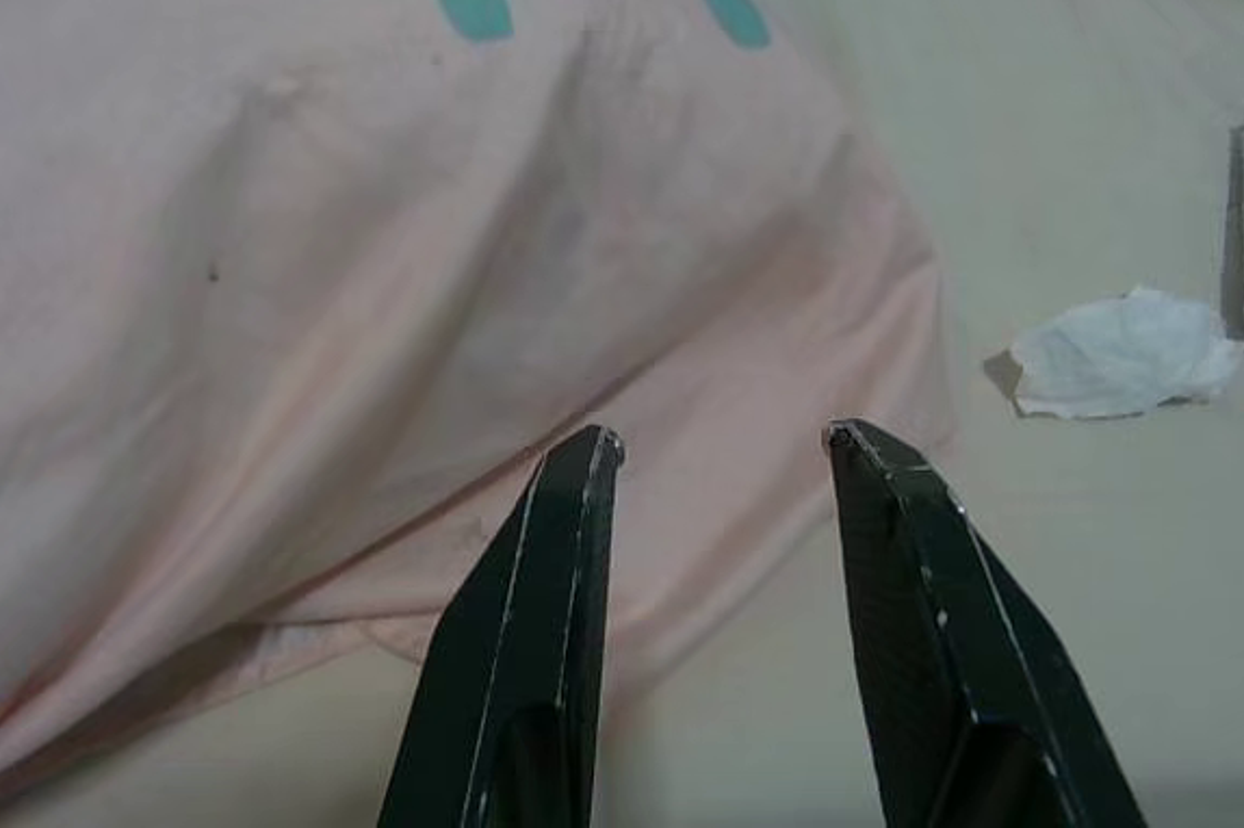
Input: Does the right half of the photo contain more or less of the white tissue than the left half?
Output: more
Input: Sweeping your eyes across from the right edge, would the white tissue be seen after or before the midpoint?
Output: before
